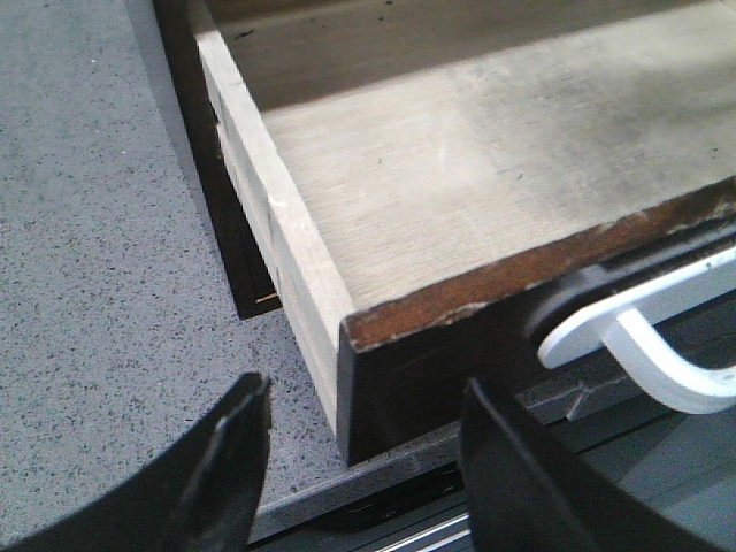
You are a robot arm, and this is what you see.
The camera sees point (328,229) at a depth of 23.0 centimetres.
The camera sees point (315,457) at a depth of 28.8 centimetres.
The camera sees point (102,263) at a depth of 36.1 centimetres.
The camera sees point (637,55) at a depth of 31.1 centimetres.
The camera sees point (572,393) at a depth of 32.4 centimetres.
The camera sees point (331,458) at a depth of 28.9 centimetres.
